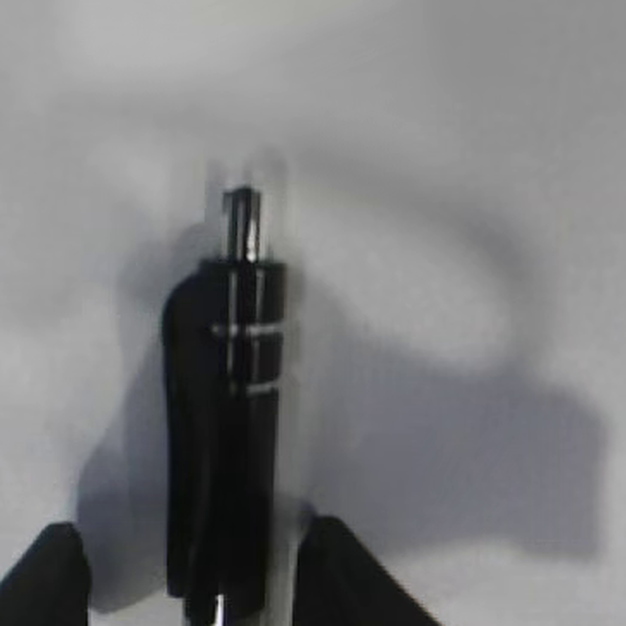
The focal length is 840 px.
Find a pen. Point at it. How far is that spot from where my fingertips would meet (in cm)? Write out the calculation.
Where the fingertips would meet: at (186, 544), depth ≈ 12.1 cm
Pen: at (222, 315), depth ≈ 10.7 cm
Forward = object depth - fingertip depth = 10.7 - 12.1 = -1.4 cm
Right of the fingertips ≈ 0.5 cm
Down from the fingertips ≈ -3.2 cm
Distance = √(forward² + right² + down²) = √((-1.4)² + 0.5² + (-3.2)²) = 3.5 cm
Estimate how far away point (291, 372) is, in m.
0.115
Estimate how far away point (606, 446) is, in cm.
11.2
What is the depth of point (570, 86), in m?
0.103
